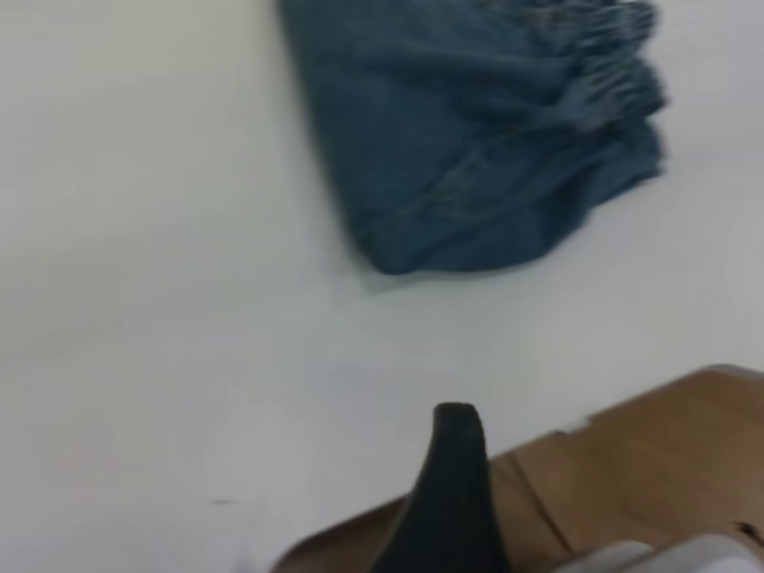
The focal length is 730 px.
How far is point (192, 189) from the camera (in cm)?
50.5
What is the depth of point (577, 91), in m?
0.53
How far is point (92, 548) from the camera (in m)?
0.42
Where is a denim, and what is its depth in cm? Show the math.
Position in the image: (475, 122)
Edge pixels: (316, 137), (655, 137)
Apparent size = 655 − 316 = 339 px
Real size ≈ 26.5 cm
Depth = focal length × real size / apparent size = 730 × 26.5 / 339 = 57.1 cm
